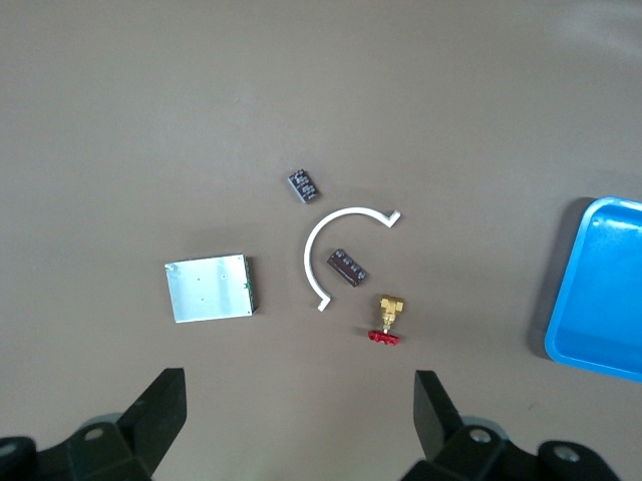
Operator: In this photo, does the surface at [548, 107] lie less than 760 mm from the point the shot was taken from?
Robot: yes
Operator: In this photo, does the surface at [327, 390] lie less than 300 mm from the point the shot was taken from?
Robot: no
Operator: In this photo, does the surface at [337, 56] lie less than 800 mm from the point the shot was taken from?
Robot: yes
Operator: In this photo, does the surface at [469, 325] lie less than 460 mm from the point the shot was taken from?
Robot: no
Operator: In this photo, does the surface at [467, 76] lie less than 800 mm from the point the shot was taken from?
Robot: yes
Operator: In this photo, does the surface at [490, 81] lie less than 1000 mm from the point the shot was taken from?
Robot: yes
